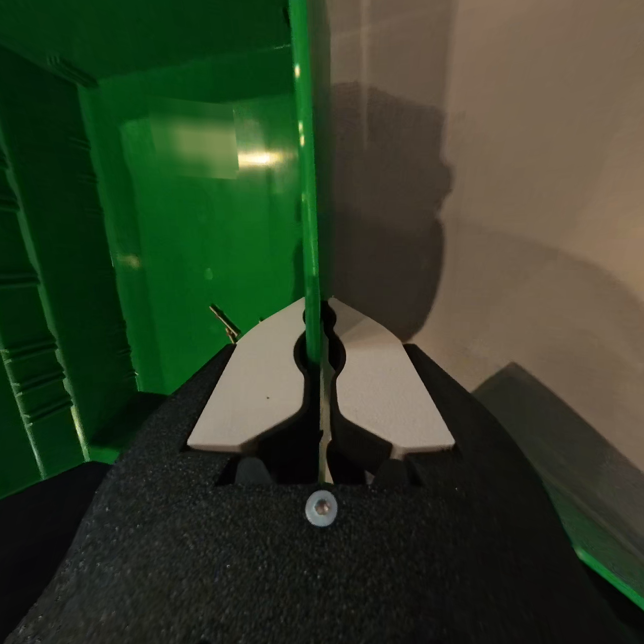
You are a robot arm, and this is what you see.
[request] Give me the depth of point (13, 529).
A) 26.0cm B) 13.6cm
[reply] A
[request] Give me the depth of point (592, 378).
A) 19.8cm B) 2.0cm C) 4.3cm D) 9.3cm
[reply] A
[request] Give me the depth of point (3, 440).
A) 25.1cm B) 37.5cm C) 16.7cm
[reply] C
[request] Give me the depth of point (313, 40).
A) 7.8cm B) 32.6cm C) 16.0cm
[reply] A
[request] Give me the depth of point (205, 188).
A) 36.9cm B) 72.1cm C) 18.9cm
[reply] C
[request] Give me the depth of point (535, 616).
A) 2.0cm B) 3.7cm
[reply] B
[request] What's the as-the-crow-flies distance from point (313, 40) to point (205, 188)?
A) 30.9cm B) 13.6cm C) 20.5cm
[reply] B
